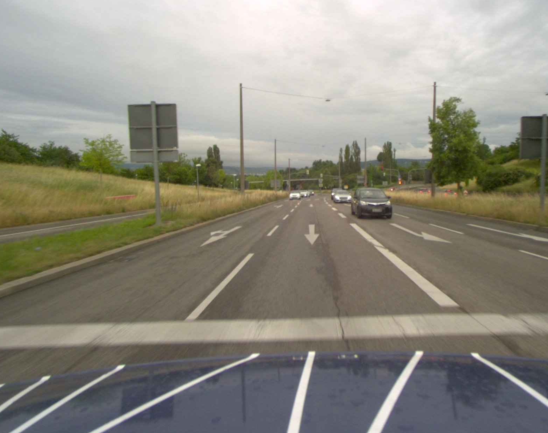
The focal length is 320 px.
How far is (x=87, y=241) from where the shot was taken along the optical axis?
10.6 meters

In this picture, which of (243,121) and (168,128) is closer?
(168,128)

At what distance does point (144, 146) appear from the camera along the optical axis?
13.4 m

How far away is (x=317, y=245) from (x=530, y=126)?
10730 millimetres

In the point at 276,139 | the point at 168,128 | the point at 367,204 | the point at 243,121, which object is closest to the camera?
the point at 168,128

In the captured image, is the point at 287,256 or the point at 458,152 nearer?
the point at 287,256

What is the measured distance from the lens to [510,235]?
1055 centimetres

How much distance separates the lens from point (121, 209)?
21158 mm

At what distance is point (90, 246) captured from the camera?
975 cm

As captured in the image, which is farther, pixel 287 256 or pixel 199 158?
pixel 199 158

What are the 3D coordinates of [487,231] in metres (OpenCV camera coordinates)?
(8.57, 0.61, 11.79)

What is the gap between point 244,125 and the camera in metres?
31.4

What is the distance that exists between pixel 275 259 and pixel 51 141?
288ft

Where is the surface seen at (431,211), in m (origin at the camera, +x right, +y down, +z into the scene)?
(11.09, -0.31, 20.98)

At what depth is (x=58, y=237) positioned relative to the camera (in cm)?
1086

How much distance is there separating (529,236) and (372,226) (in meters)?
5.75

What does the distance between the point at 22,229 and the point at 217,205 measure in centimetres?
1034

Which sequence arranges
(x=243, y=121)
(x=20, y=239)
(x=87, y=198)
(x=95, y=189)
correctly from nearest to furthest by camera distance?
(x=20, y=239) < (x=87, y=198) < (x=95, y=189) < (x=243, y=121)

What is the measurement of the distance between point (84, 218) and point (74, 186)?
9534 mm

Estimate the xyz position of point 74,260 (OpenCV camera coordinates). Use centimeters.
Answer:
(-442, 96, 797)

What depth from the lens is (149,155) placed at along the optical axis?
13.4 metres

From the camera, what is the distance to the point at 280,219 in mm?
17492

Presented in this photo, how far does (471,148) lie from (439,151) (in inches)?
109
